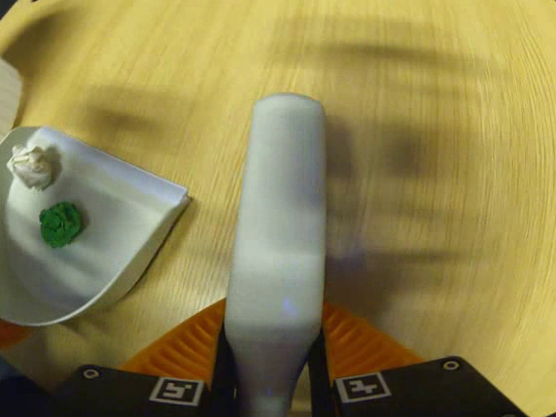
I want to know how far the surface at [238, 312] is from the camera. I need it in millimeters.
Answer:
About 111 millimeters.
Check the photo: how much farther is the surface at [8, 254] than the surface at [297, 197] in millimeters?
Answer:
About 94 millimeters.
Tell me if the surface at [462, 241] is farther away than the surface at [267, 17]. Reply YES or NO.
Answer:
NO.
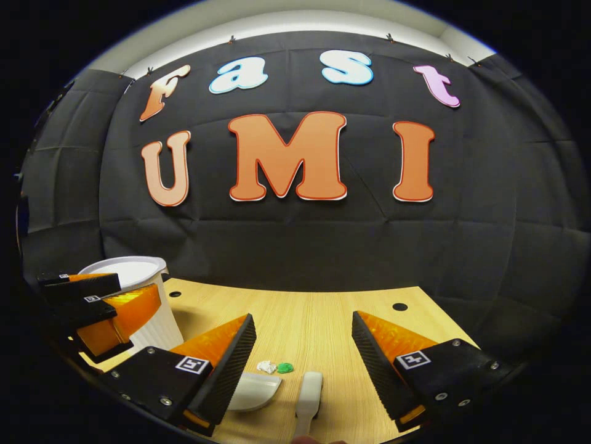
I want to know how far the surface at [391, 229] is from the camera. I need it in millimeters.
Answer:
About 602 millimeters.
